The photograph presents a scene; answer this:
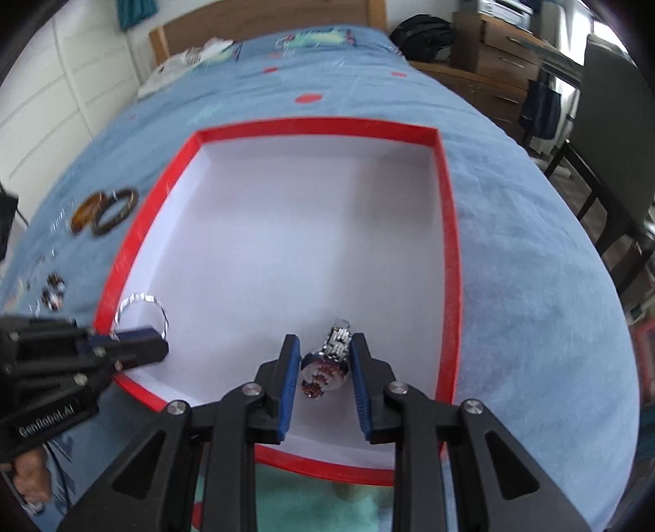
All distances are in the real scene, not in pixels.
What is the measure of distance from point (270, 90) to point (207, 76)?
0.616 metres

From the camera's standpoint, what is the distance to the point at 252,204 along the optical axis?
0.185 metres

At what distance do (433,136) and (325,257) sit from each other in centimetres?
11.6

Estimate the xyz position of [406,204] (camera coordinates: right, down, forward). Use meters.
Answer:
(0.057, -0.049, 0.162)

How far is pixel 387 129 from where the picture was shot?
0.154m

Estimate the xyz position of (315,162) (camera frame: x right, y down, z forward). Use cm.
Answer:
(-0.7, -9.4, 19.5)

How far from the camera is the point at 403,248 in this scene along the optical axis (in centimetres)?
14.5

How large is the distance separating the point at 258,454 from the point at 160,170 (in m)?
0.317

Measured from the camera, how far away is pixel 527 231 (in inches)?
5.63

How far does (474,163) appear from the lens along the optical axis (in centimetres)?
19.3

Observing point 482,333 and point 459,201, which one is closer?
point 482,333

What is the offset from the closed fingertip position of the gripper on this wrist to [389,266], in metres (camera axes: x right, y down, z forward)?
(0.036, -0.042, 0.011)

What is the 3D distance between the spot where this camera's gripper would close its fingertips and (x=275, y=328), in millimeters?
28

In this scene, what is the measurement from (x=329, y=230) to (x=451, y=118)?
0.267 metres

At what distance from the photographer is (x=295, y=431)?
0.101m

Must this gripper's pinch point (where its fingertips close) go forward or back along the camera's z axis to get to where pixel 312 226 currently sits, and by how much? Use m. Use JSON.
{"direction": "forward", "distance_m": 0.036}

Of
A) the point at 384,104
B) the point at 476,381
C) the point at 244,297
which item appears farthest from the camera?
the point at 384,104

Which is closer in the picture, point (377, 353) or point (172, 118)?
point (377, 353)

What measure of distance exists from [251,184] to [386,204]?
113mm

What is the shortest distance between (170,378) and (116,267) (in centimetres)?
8.6

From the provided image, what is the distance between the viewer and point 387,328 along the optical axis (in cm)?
12.2

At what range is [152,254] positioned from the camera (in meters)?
0.163

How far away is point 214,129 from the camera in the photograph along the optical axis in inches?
6.94

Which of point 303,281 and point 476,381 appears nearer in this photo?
point 476,381

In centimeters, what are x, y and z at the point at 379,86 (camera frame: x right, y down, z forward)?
(10.1, -34.2, 35.2)

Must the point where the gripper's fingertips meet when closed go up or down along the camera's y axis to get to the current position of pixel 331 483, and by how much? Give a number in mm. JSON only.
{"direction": "down", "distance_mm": 53}

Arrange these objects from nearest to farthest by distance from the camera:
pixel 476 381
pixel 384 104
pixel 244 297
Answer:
pixel 476 381
pixel 244 297
pixel 384 104
